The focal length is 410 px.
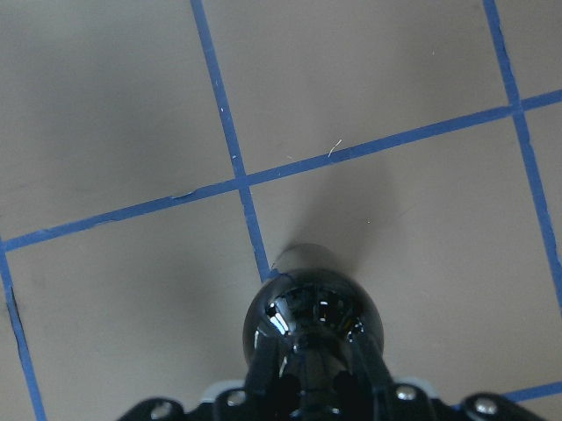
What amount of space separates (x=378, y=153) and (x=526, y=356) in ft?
0.70

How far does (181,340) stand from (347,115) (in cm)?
25.1

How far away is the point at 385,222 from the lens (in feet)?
1.16

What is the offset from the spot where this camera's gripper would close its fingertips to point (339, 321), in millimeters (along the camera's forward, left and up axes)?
(35, -15, 6)

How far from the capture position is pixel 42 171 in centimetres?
37.7

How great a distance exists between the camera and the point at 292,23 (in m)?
0.36

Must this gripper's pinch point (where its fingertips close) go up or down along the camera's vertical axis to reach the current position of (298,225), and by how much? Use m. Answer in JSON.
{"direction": "up", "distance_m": 0.044}

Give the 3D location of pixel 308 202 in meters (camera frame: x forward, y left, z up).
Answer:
(0.357, -0.020, 0.005)

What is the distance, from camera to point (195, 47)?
0.36m

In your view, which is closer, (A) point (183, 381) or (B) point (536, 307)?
(B) point (536, 307)

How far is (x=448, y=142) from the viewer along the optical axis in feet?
1.14

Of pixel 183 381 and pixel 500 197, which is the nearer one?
pixel 500 197

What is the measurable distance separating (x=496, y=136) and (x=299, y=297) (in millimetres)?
244

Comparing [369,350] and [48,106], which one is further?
[48,106]

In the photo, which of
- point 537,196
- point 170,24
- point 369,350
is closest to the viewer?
point 369,350

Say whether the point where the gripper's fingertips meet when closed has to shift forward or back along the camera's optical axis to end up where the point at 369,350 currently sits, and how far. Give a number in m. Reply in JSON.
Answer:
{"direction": "back", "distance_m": 0.020}

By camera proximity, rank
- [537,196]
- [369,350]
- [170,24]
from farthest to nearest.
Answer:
[170,24]
[537,196]
[369,350]

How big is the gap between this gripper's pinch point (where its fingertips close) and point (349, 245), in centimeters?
20.3

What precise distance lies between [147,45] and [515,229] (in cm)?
36.1

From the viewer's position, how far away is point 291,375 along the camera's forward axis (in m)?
0.13

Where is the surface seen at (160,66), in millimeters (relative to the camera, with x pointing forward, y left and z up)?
(366, 114, 128)

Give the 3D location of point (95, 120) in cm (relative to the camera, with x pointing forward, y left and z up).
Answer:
(37.2, 17.5, 8.0)

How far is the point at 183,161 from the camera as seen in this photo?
366mm

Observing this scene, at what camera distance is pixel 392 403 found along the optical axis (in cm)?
10.7

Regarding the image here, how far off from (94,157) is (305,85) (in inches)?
8.00

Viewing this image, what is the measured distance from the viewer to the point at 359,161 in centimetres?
35.3

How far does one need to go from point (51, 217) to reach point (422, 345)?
35.6 cm
